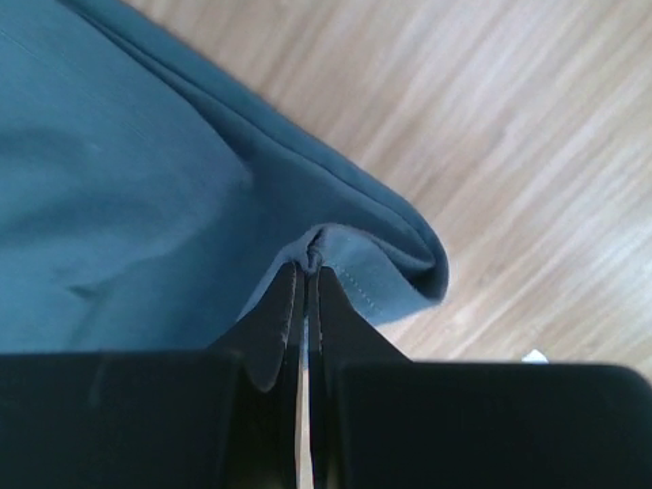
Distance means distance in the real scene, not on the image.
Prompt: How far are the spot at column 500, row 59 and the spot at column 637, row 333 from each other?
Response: 0.152 meters

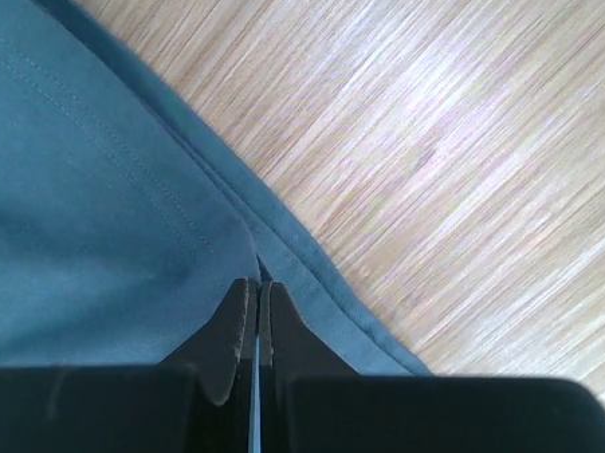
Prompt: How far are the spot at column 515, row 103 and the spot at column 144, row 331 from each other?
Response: 0.157 meters

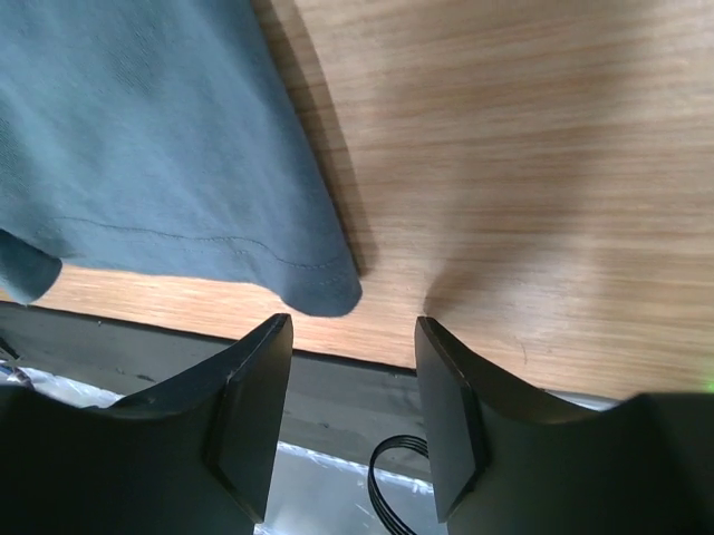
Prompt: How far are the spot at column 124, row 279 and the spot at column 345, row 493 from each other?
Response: 0.239 meters

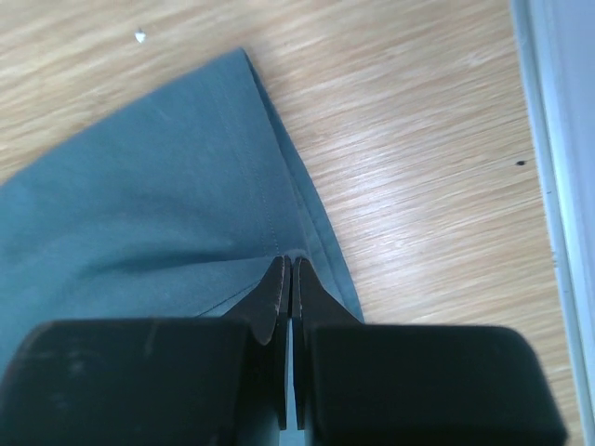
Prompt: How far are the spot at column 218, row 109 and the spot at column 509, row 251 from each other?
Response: 0.185 meters

